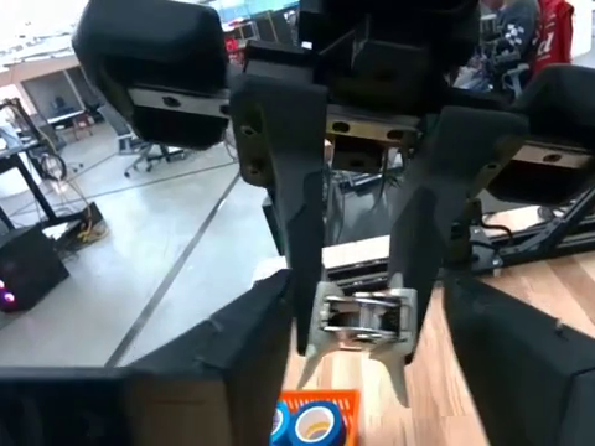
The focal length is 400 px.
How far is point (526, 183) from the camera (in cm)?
17.1
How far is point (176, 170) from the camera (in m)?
5.320
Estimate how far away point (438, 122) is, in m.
0.126
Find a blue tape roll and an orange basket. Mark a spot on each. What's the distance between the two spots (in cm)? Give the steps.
Blue tape roll: pixel (316, 423), depth ≈ 44.2 cm
Orange basket: pixel (345, 398), depth ≈ 46.4 cm
Difference across the image ≈ 3.7 cm
Depth difference = 46.4 − 44.2 = 2.2 cm
Straight-line distance = √(difference across the image² + depth difference²) = √(3.7² + 2.2²) = 4.3 cm
